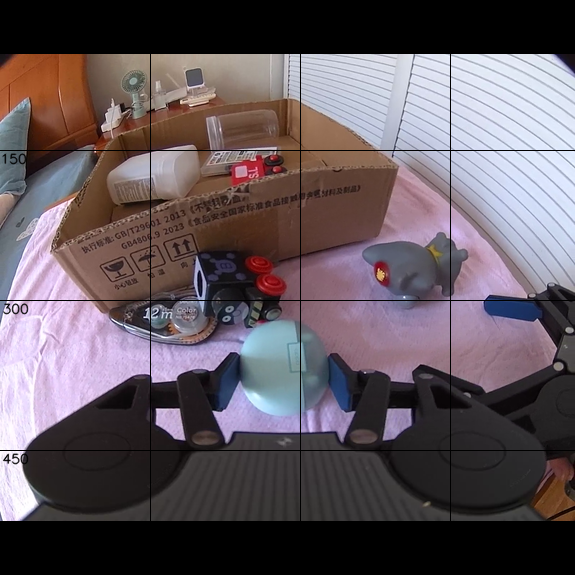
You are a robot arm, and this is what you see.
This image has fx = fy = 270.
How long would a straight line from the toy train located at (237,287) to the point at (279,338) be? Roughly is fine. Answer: 4 cm
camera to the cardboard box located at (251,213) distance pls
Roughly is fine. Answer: 16 cm
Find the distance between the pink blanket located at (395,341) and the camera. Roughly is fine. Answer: 17 cm
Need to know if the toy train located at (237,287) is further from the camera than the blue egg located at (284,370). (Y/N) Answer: Y
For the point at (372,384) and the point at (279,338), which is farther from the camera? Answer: The point at (279,338)
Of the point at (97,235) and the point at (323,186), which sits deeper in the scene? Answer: The point at (323,186)
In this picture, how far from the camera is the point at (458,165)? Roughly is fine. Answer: 40 cm
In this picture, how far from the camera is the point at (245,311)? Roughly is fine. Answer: 16 cm
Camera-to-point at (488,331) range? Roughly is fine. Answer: 18 cm
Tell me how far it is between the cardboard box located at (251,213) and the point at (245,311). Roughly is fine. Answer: 6 cm
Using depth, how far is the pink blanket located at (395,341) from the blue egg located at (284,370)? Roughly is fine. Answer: 9 cm
